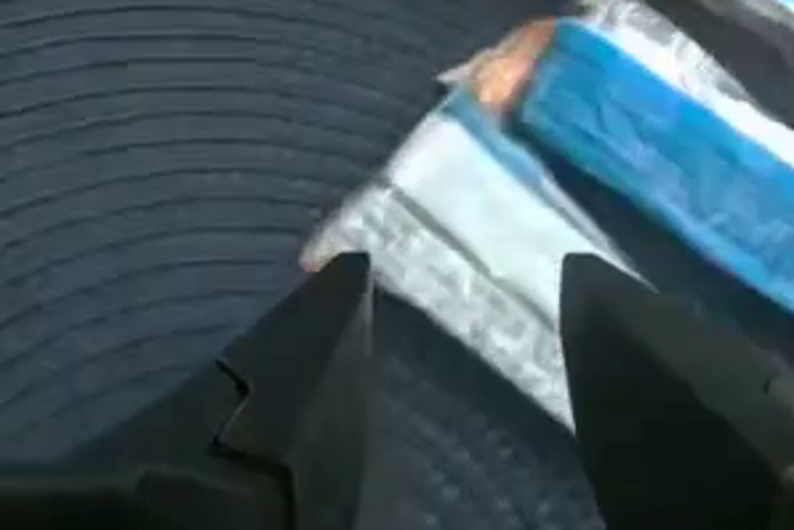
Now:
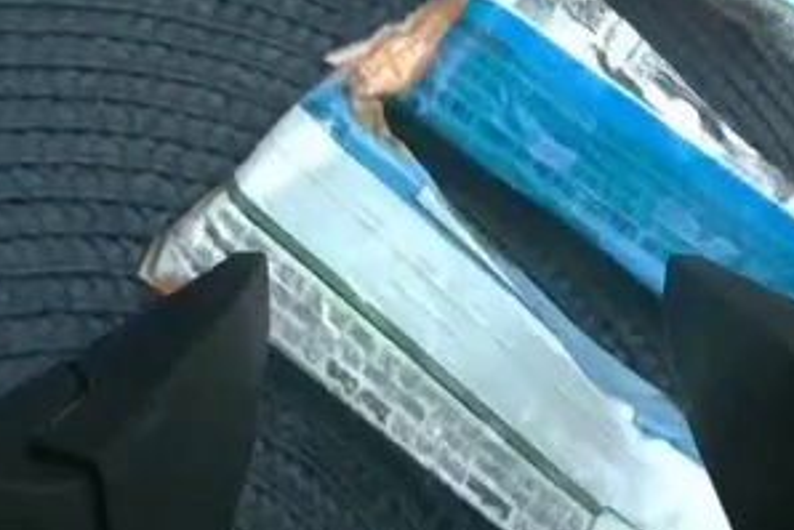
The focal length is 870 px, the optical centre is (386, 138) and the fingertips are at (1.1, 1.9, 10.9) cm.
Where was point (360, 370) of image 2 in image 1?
[497, 331]
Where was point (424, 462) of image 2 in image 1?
[550, 410]
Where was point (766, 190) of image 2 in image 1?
out of view
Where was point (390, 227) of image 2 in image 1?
[516, 211]
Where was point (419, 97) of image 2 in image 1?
[524, 106]
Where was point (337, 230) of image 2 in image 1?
[473, 214]
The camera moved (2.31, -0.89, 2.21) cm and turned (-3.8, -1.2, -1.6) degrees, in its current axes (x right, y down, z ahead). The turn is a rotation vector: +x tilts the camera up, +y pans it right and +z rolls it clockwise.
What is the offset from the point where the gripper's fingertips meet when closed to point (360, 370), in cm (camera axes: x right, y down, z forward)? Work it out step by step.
In image 1: (497, 331)
Lens distortion: small
With the camera's turn undone = (497, 331) rotated by (3.8, 1.2, 1.6) degrees = (509, 275)
Shift in x = 509 - 360 = 149 px
Pixels from centre = 509 - 386 = 123 px
Depth = (focal length * move right - pixels from centre * move ahead) / shift = (870 * 2.31 - 123 * 2.21) / 149 = (2009.7 - 271.83) / 149 = 1737.87 / 149 = 11.7 cm
Right of the camera = (x - centre x) * depth / focal length = (360 - 386) * 11.7 / 870 = -0.3 cm
Down from the camera = (y - centre y) * depth / focal length = (370 - 138) * 11.7 / 870 = 3.1 cm
From the fingertips = (right, down, depth) - fingertips = (-0.3, 3.1, 11.7) - (1.1, 1.9, 10.9) = (-1.4, 1.2, 0.8) cm
If I closed now, would that point be between the fingertips? maybe
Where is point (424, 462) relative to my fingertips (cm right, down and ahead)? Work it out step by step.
In image 1: (550, 410)
Lens distortion: small
With the camera's turn undone = (550, 410) rotated by (3.8, 1.2, 1.6) degrees = (559, 353)
Shift in x = 559 - 424 = 135 px
Pixels from centre = 559 - 386 = 173 px
Depth = (focal length * move right - pixels from centre * move ahead) / shift = (870 * 2.31 - 173 * 2.21) / 135 = (2009.7 - 382.33) / 135 = 1627.37 / 135 = 12.1 cm
Right of the camera = (x - centre x) * depth / focal length = (424 - 386) * 12.1 / 870 = 0.5 cm
Down from the camera = (y - centre y) * depth / focal length = (462 - 138) * 12.1 / 870 = 4.5 cm
From the fingertips = (right, down, depth) - fingertips = (0.5, 4.5, 12.1) - (1.1, 1.9, 10.9) = (-0.6, 2.6, 1.2) cm
If I closed now, would that point be between the fingertips? no
